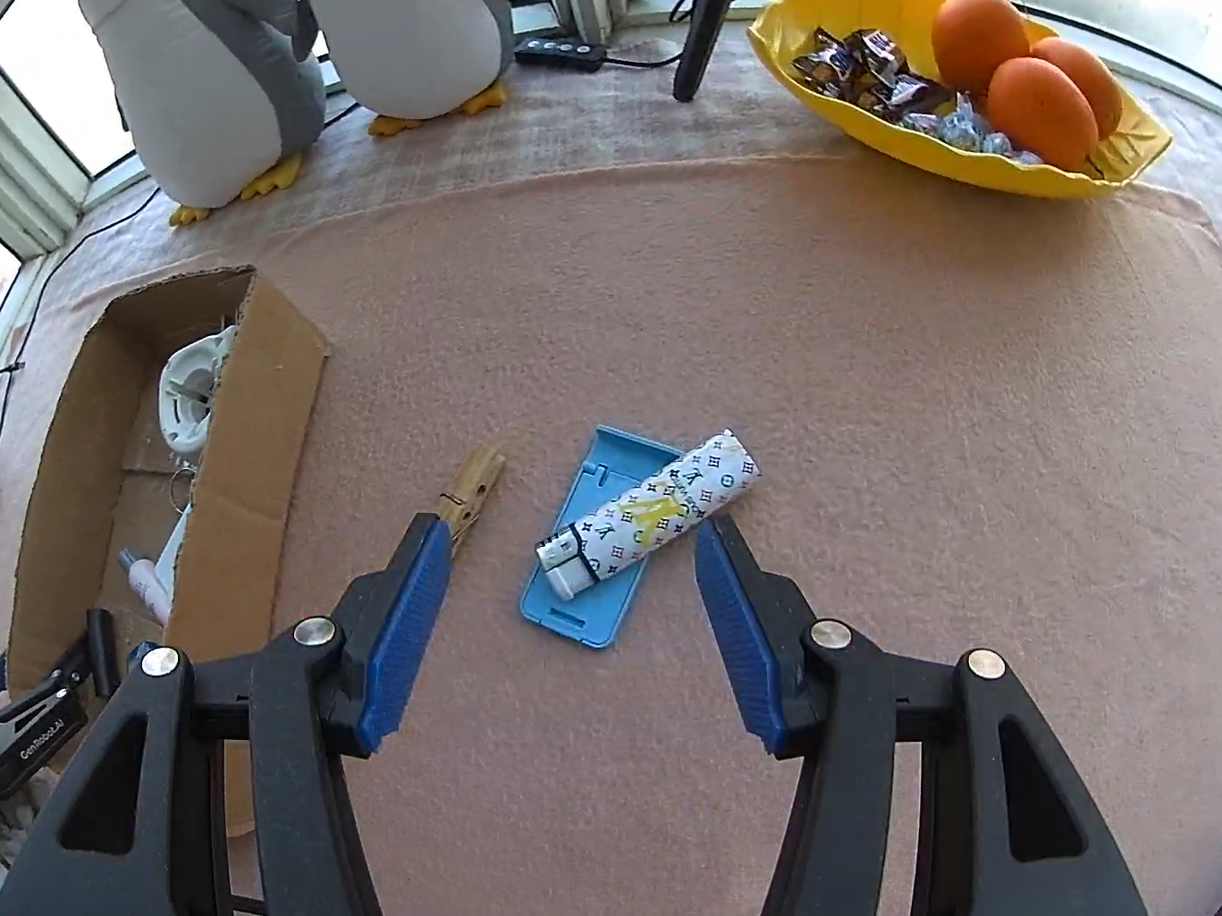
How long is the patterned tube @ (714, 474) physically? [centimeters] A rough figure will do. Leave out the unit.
8
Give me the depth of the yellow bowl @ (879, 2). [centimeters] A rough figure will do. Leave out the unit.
27
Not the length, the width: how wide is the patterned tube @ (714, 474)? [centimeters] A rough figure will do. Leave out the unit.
2
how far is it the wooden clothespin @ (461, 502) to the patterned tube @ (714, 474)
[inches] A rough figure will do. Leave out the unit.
4
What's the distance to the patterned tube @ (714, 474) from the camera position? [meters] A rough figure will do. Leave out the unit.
0.18
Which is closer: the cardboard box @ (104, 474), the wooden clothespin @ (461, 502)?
wooden clothespin
